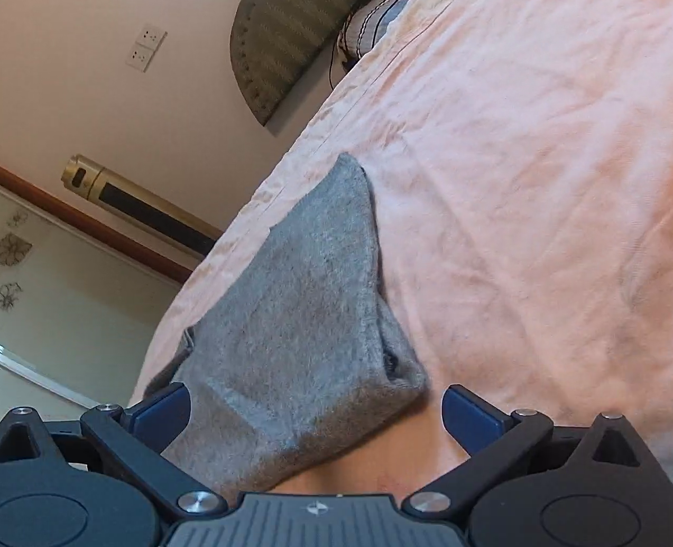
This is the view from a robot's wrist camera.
What's nearer the camera in this picture, the surface at (530,393) or the surface at (28,326)? Reply in plain English. From the camera's viewpoint, the closer of the surface at (530,393) and the surface at (28,326) is the surface at (530,393).
What's the as-the-crow-flies distance from the surface at (530,393) to the surface at (40,93)? Reply in plain English. The 3D distance between the surface at (530,393) and the surface at (40,93) comes to 1.717 metres.
What's the depth of the surface at (14,75) in this frame? Reply in plain English. The surface at (14,75) sits 1.009 metres from the camera.
Taking depth into account, what's the distance between the surface at (77,395) and the surface at (93,168)? Reply in plain English. distance from the surface at (77,395) to the surface at (93,168) is roughly 0.751 metres
